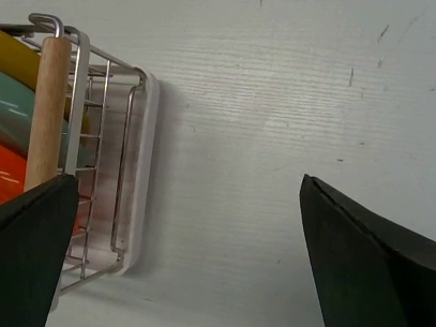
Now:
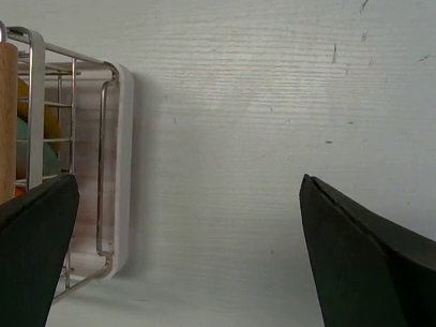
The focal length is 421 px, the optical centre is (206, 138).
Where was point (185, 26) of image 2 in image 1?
[212, 41]
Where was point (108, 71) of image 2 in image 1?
[137, 76]
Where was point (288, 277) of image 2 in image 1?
[292, 287]
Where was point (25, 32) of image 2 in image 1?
[74, 32]
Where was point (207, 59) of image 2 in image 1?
[230, 73]
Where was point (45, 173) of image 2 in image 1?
[77, 165]
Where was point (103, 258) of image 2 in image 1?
[115, 255]
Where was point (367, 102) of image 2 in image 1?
[380, 125]
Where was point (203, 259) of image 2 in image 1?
[210, 264]
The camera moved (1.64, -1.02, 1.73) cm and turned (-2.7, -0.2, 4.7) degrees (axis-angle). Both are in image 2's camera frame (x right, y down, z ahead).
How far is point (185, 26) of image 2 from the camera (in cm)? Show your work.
Same point in image 1: (212, 41)
Lens distortion: small
With the camera's turn undone = (212, 41) rotated by (2.7, 0.2, -4.7) degrees = (205, 20)
Shift in x = 205 − 185 = 20 px
Pixels from centre = 205 − 206 = -1 px
Depth = (focal length × move right − pixels from centre × move ahead) ÷ shift = (421 × 1.64 − (-1) × 1.73) ÷ 20 = (690.44 − (-1.73)) ÷ 20 = 692.17 ÷ 20 = 34.6 cm
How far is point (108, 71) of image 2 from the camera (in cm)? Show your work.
Same point in image 1: (137, 76)
Lens distortion: small
With the camera's turn undone = (137, 76) rotated by (2.7, 0.2, -4.7) degrees = (132, 62)
Shift in x = 132 − 108 = 24 px
Pixels from centre = 132 − 206 = -74 px
Depth = (focal length × move right − pixels from centre × move ahead) ÷ shift = (421 × 1.64 − (-74) × 1.73) ÷ 24 = (690.44 − (-128.02)) ÷ 24 = 818.46 ÷ 24 = 34.1 cm
